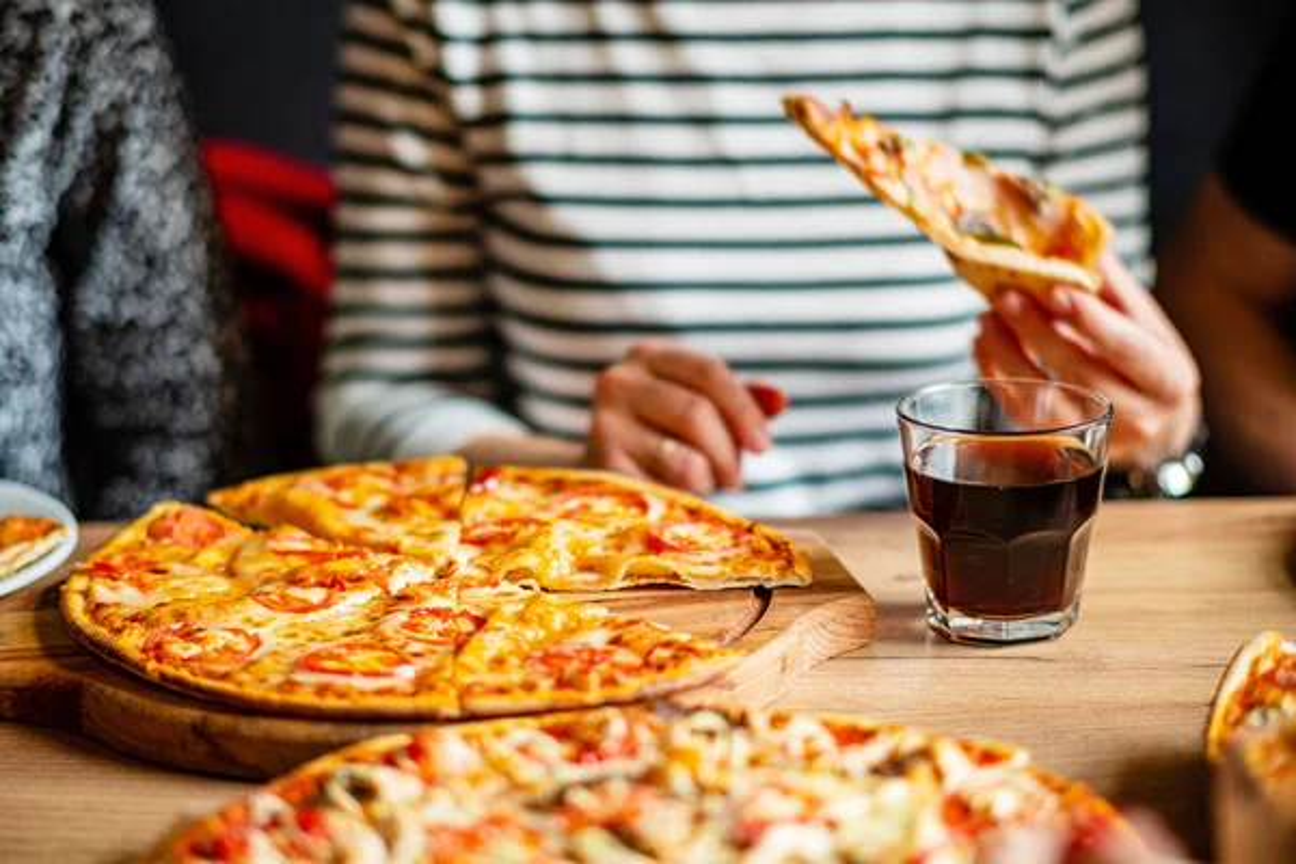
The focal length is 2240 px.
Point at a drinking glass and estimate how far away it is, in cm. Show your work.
Location: (1003, 502)
Edge pixels: (1001, 642), (1007, 381)
Size in pixels = sqrt((1007 - 1001)^2 + (642 - 381)^2) = 261 px
Physical size ≈ 9.7 cm
Depth = focal length * physical size / size in pixels = 2240 * 9.7 / 261 = 83.2 cm
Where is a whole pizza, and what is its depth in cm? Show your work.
Location: (420, 588)
Edge pixels: (63, 601), (808, 575)
Size in pixels = sqrt((808 - 63)^2 + (601 - 575)^2) = 745 px
Physical size ≈ 28.7 cm
Depth = focal length * physical size / size in pixels = 2240 * 28.7 / 745 = 86.3 cm
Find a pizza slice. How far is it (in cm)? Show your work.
Location: (271, 616)
Edge pixels: (68, 582), (452, 655)
Size in pixels = sqrt((452 - 68)^2 + (655 - 582)^2) = 391 px
Physical size ≈ 14.5 cm
Depth = focal length * physical size / size in pixels = 2240 * 14.5 / 391 = 83.1 cm
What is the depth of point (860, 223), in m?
1.178
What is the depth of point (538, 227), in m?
1.191
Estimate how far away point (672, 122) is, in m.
1.179
